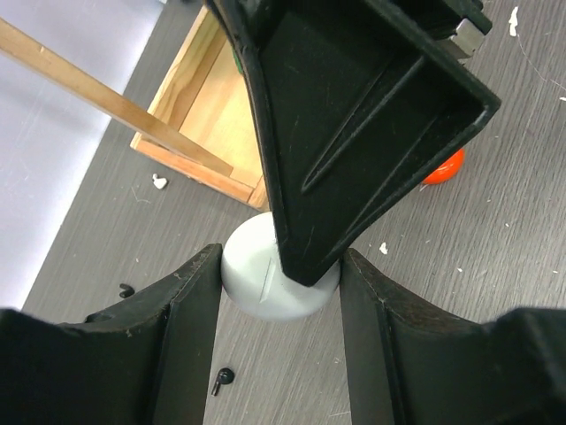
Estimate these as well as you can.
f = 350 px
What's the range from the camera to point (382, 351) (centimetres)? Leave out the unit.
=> 8.1
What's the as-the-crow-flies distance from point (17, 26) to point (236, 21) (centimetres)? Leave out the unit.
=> 59.0
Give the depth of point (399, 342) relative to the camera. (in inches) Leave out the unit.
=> 2.7
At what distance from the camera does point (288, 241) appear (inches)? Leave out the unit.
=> 4.3
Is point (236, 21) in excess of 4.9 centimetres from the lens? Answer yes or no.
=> Yes.
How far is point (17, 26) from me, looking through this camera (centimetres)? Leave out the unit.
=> 48.4
